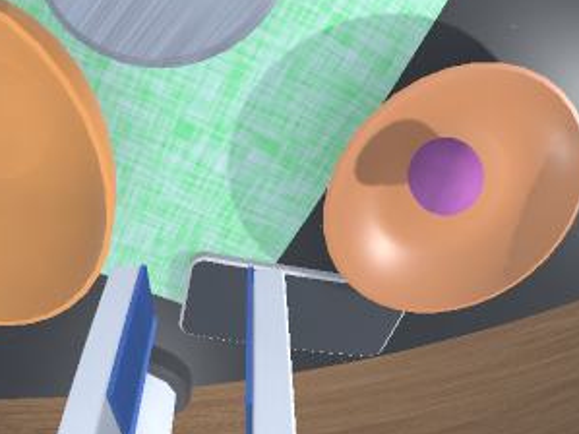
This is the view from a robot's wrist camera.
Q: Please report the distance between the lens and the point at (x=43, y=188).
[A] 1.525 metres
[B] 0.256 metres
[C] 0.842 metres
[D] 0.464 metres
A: B
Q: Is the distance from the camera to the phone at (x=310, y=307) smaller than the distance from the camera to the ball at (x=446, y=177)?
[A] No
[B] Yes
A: A
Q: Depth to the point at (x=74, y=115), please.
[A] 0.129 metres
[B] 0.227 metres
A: B
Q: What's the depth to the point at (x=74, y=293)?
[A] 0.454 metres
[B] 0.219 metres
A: B
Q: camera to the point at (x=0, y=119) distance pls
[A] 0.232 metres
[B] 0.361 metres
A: A
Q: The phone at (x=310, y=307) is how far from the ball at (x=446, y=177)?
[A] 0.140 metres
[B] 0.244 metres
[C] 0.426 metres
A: A
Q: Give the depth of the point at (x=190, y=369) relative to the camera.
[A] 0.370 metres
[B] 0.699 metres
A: A
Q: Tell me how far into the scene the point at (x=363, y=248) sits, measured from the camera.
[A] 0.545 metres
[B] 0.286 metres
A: B
